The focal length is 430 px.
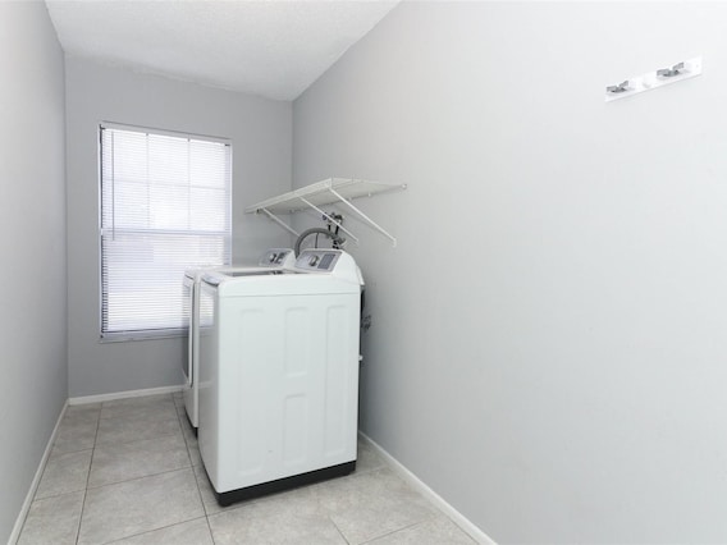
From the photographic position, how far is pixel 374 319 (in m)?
2.68

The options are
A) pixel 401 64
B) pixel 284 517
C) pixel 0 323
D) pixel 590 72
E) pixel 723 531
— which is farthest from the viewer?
pixel 401 64

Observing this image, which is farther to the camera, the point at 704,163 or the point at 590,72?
the point at 590,72

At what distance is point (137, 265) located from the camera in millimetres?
3572

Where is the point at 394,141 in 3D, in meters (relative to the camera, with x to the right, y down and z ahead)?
(0.18, -0.75, 2.46)

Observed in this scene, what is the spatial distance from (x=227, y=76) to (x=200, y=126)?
1.61 ft

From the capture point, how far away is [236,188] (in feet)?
12.7

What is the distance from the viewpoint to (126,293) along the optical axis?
3549 mm

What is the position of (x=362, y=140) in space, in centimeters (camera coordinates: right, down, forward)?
(0, -86, 280)

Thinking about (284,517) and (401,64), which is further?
(401,64)

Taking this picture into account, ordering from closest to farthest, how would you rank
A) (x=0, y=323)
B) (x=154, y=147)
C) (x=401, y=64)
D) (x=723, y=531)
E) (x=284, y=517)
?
(x=723, y=531) → (x=0, y=323) → (x=284, y=517) → (x=401, y=64) → (x=154, y=147)

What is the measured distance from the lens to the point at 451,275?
2.04 meters

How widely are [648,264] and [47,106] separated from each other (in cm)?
323

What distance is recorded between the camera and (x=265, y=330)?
2.12 metres

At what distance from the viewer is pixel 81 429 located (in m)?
2.95

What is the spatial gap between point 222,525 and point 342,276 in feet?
4.24

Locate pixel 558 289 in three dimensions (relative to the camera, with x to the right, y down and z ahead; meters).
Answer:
(0.69, 0.06, 1.52)

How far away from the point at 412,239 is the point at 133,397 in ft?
9.10

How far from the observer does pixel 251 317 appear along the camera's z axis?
2.09m

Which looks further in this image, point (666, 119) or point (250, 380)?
point (250, 380)

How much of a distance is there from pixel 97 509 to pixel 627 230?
8.29 ft

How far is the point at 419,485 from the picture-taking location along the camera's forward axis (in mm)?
2260

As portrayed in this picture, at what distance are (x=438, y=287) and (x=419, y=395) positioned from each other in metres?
0.61
